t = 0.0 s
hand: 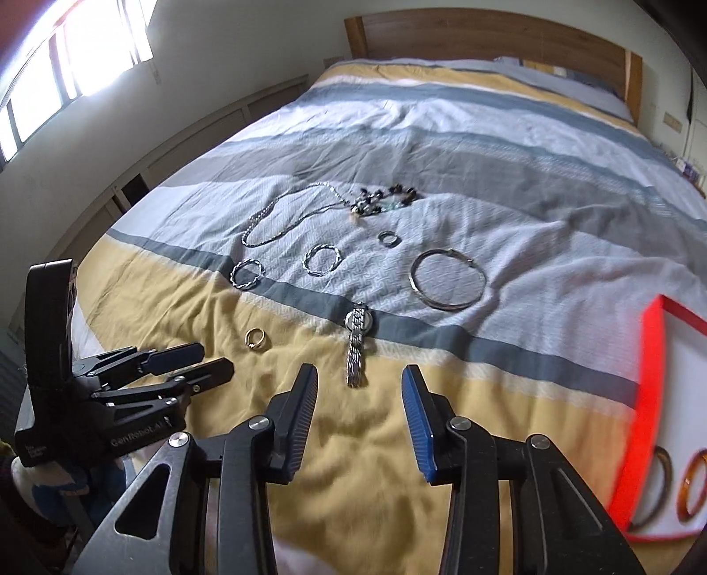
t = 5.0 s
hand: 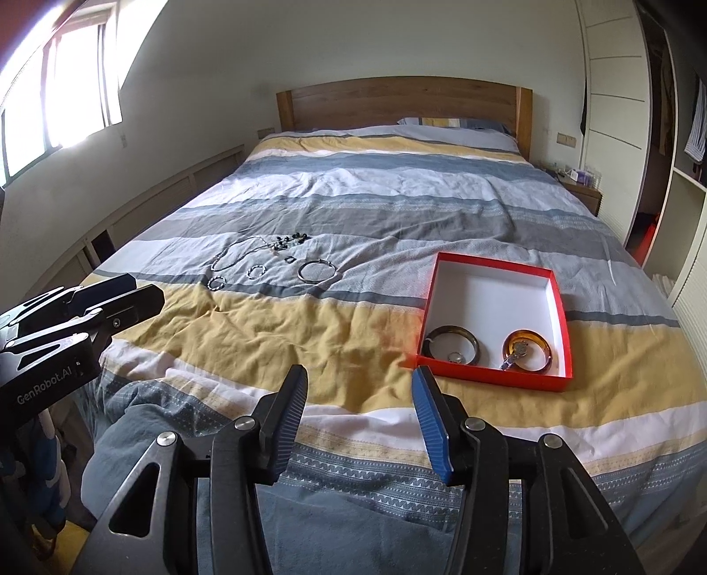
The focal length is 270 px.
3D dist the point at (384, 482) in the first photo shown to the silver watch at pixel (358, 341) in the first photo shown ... 11cm
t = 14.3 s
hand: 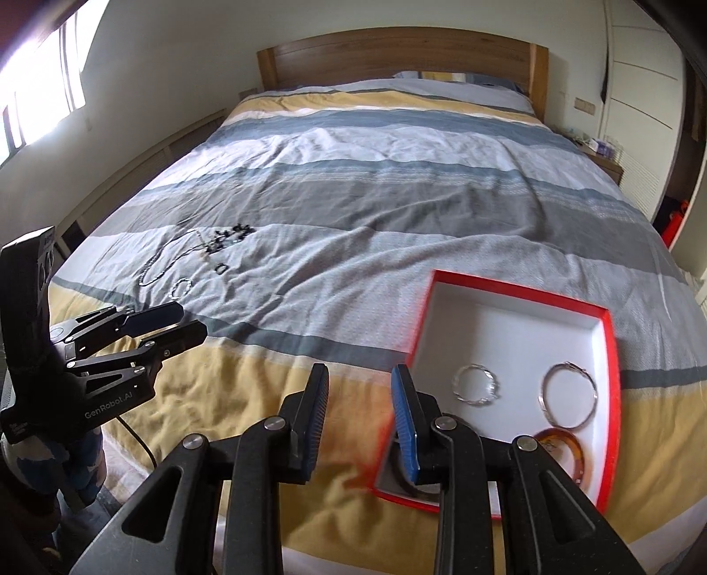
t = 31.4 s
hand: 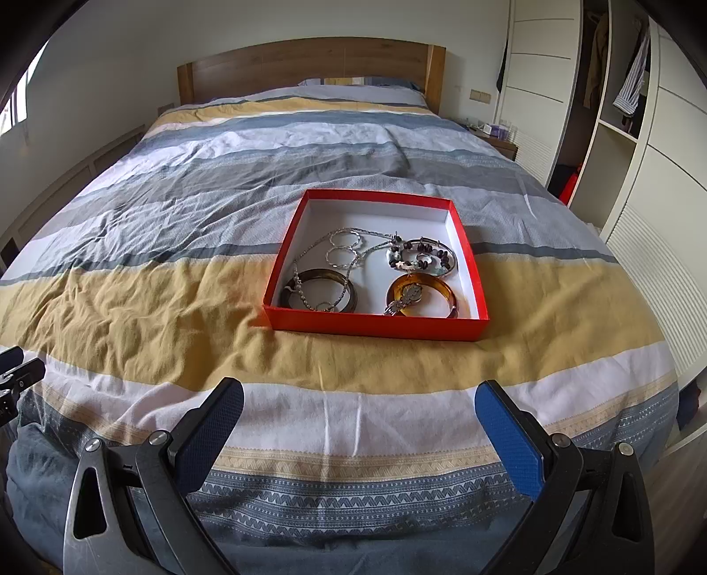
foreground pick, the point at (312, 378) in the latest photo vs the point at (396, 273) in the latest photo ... the point at (312, 378) in the latest photo
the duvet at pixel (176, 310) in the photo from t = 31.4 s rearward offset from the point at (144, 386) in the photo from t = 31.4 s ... 5cm
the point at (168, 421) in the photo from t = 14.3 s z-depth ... 20cm
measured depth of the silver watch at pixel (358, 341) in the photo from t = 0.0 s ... 21cm
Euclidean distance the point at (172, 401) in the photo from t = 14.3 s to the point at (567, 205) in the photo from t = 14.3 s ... 67cm
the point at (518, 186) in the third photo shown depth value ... 41cm
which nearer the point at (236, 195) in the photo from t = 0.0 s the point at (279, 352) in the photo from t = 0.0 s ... the point at (279, 352) in the photo from t = 0.0 s
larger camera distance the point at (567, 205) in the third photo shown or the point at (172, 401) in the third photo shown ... the point at (567, 205) in the third photo shown
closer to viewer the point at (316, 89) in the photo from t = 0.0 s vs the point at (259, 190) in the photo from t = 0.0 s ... the point at (259, 190) in the photo from t = 0.0 s
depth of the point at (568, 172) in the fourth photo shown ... 112cm
